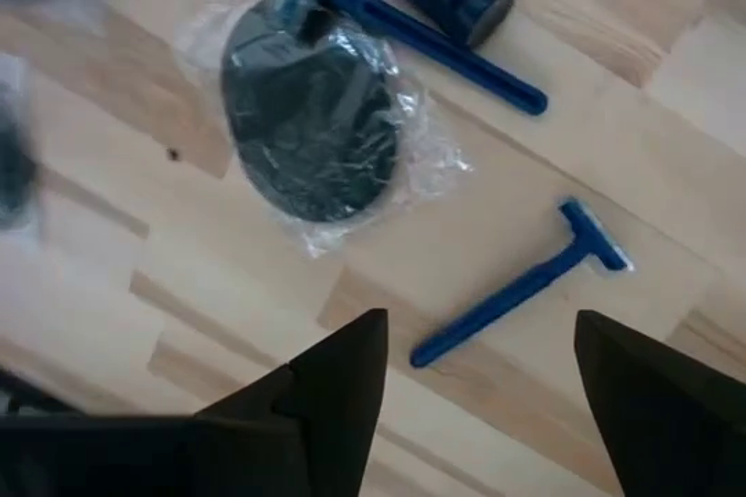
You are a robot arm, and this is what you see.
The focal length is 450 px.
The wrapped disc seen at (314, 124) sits fourteen centimetres from the gripper's fingertips.
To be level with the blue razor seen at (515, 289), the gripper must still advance ten centimetres.
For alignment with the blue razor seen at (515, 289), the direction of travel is right.
